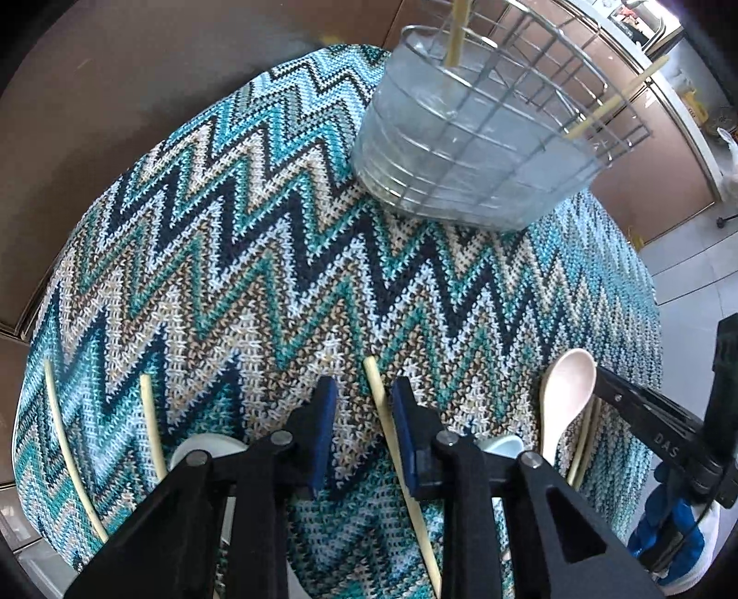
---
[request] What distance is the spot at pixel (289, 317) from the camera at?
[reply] 12.6 cm
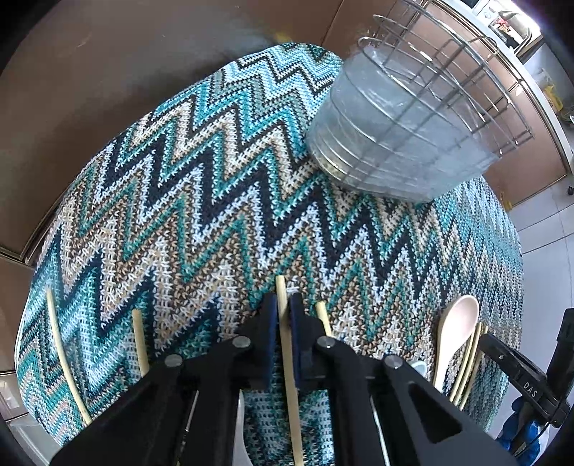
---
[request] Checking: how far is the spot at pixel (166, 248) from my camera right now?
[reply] 11.4 cm
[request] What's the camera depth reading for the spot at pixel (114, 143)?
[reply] 11.8 cm
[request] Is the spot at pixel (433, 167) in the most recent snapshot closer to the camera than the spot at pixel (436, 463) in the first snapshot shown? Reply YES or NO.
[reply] NO
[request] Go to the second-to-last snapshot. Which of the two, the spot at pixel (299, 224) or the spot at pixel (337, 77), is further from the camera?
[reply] the spot at pixel (337, 77)
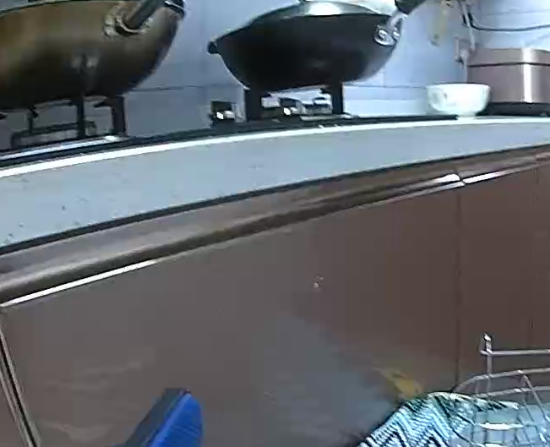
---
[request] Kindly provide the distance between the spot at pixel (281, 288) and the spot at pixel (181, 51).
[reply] 69.4 cm
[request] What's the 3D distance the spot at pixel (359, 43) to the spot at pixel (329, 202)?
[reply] 37.5 cm
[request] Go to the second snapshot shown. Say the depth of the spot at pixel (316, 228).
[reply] 14.1 cm
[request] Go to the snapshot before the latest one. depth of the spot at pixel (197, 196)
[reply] 12.8 cm
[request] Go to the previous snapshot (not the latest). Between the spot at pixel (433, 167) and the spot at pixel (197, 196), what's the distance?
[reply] 15.5 cm
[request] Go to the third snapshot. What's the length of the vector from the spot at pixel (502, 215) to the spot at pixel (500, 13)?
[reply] 122.2 cm
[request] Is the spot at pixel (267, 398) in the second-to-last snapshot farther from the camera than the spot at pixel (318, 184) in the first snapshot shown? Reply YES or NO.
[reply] NO
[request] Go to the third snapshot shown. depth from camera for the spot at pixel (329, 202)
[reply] 48.5 cm
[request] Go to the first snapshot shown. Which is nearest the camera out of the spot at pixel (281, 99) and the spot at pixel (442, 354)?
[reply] the spot at pixel (442, 354)
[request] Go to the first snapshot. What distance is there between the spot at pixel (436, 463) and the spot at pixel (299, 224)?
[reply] 12.6 cm
